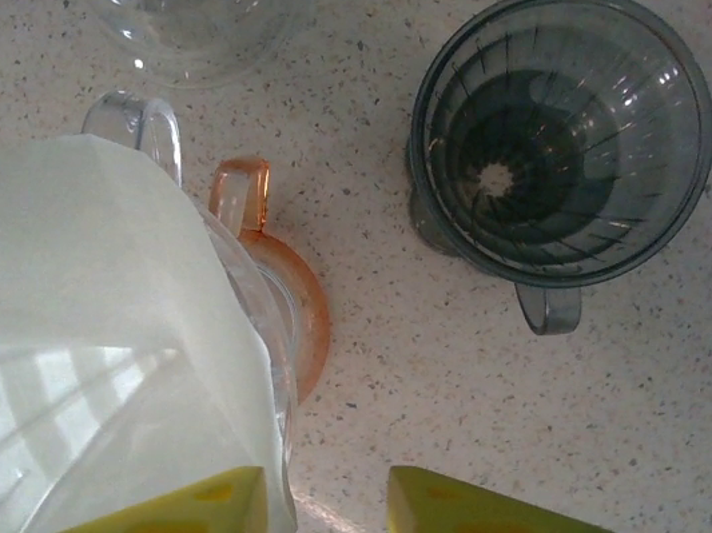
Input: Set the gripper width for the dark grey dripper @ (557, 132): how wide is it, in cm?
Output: 10.6 cm.
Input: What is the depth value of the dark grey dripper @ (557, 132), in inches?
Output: 9.1 in.
